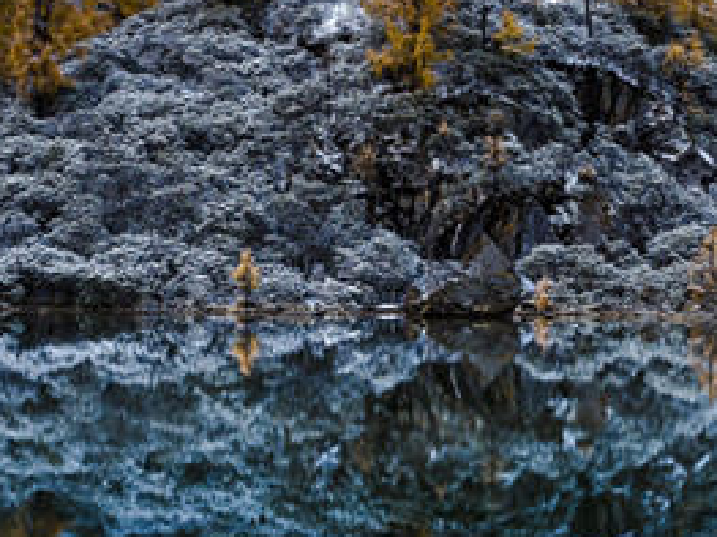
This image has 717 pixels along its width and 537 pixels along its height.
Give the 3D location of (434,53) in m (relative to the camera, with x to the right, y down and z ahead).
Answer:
(4.47, -12.37, 61.86)

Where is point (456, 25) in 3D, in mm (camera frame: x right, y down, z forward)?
(5997, -14623, 64793)

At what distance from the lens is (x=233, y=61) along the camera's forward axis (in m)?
66.1

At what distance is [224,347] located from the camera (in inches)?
1313

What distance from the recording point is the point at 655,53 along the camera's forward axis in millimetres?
66234

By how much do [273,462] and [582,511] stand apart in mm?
4668

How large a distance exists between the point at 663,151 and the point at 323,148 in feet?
65.0

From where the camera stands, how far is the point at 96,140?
6043 centimetres

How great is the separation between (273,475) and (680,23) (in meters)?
67.7

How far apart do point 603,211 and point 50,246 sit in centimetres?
2817

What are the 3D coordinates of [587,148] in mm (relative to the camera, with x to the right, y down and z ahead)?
(13010, -6844, 59777)

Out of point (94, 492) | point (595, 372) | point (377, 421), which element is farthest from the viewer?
point (595, 372)

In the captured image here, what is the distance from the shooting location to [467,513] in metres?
11.3

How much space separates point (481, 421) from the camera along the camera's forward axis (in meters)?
18.0

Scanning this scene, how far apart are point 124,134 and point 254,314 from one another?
49.0 feet

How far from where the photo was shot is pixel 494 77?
201 ft

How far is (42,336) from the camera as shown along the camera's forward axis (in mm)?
37625

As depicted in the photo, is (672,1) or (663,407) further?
(672,1)

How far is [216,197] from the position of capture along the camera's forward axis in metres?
57.4

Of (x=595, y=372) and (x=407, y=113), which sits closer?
(x=595, y=372)

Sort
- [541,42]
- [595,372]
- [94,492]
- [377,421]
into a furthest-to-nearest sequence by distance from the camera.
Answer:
[541,42], [595,372], [377,421], [94,492]

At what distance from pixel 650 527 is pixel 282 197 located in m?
47.5
